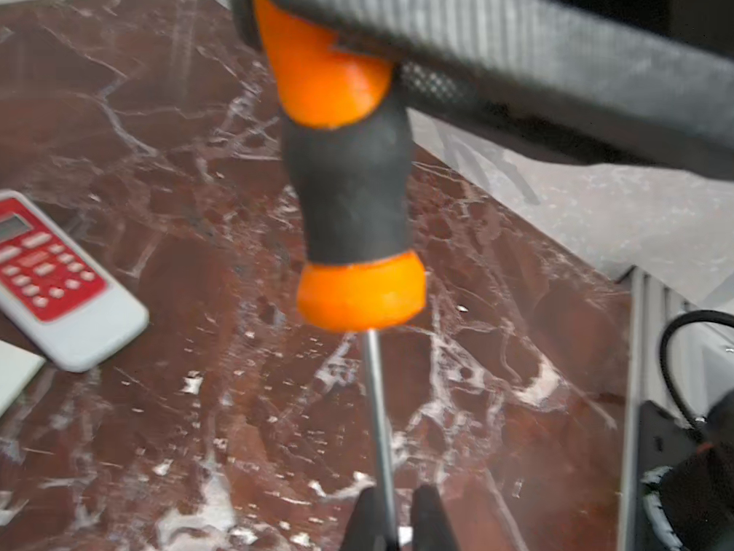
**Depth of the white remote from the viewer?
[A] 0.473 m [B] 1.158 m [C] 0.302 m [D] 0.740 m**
[C] 0.302 m

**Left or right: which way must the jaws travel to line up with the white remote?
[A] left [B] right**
[A] left

